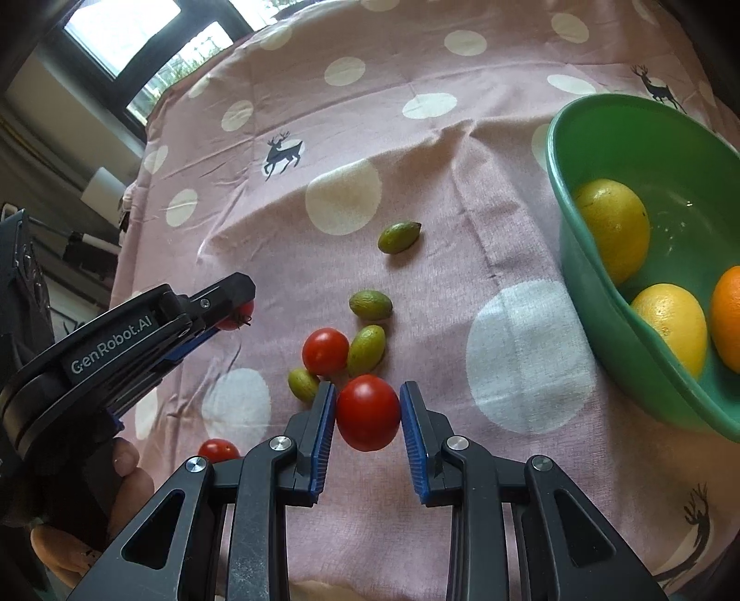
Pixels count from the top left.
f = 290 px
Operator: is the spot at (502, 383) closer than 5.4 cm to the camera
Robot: no
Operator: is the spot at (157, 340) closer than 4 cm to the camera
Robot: no
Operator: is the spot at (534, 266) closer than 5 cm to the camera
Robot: no
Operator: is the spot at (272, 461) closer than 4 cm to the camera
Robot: no
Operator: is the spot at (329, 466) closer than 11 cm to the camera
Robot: no
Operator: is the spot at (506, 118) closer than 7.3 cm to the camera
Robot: no
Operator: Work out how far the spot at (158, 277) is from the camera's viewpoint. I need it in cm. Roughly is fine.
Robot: 34 cm or so.
